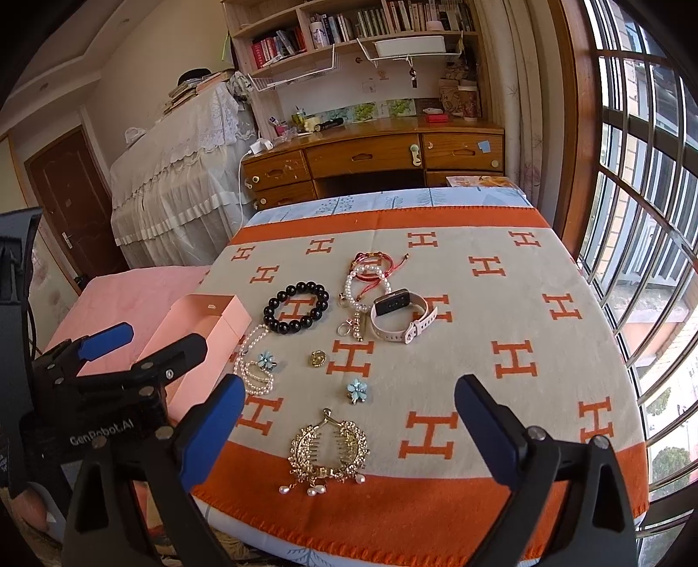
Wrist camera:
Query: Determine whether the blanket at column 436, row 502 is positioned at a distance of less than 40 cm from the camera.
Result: Yes.
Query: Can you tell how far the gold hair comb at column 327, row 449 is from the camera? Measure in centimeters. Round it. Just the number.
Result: 21
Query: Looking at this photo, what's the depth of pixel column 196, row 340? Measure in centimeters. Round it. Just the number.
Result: 14
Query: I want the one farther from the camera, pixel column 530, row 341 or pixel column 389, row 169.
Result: pixel column 389, row 169
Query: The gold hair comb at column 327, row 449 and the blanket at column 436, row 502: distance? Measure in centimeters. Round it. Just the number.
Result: 11
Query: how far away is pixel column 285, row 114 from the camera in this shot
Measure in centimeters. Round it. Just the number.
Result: 133
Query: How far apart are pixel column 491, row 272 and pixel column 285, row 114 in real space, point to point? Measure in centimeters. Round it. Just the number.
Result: 161
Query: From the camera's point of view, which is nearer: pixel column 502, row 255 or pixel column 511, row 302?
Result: pixel column 511, row 302
